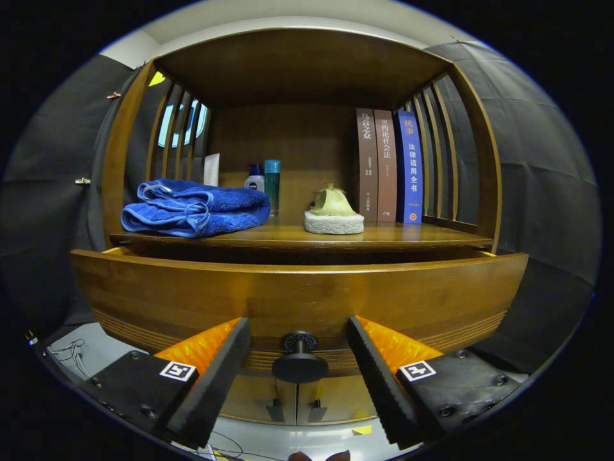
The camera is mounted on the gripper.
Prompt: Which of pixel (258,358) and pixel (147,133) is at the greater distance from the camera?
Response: In this photo, of pixel (258,358) and pixel (147,133), the more distant one is pixel (147,133).

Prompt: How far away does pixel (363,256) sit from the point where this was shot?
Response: Looking through the camera, pixel (363,256) is about 8.1 in away.

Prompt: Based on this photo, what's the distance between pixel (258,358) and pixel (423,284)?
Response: The straight-line distance between pixel (258,358) and pixel (423,284) is 5.7 in.

